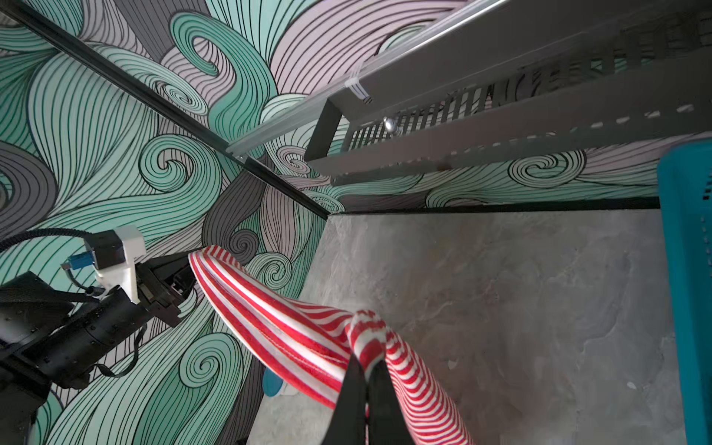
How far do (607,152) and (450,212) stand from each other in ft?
1.022

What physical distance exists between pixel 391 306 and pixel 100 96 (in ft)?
2.677

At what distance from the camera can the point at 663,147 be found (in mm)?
351

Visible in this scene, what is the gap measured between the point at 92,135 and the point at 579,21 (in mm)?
869

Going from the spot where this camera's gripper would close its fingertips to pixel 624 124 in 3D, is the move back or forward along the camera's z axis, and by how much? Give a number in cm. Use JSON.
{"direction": "forward", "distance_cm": 7.4}

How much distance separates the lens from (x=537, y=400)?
0.389m

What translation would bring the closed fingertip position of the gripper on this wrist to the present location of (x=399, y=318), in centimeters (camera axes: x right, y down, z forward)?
(8.2, 17.2, 50.3)

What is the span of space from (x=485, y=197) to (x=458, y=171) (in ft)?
0.341

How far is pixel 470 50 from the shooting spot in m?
0.280

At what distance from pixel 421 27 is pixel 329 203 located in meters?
0.674

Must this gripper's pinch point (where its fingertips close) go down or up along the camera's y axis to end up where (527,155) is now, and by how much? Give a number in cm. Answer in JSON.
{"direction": "up", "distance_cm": 10.2}

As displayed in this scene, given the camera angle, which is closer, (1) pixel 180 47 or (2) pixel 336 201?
(1) pixel 180 47

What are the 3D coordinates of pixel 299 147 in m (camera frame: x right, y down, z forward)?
(-0.174, -0.176, 0.659)

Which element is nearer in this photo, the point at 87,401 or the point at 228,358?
the point at 87,401

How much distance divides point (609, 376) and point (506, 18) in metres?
0.457

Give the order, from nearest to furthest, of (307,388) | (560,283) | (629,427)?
1. (307,388)
2. (629,427)
3. (560,283)

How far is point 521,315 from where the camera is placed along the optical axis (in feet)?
1.471

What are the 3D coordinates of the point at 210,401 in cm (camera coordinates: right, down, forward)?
(-44.8, 49.1, 72.1)

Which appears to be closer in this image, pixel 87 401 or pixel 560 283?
pixel 560 283

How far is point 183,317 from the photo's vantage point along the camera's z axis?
67.7cm

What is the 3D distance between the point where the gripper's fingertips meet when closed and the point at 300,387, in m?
0.051

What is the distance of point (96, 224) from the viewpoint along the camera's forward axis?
561 millimetres

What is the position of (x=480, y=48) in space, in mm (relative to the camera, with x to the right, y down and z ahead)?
(125, -175, 274)

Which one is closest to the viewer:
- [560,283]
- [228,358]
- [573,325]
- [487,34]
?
[487,34]

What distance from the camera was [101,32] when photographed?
1.605 ft

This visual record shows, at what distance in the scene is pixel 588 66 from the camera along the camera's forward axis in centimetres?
22.9

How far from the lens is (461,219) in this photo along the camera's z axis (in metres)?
0.603
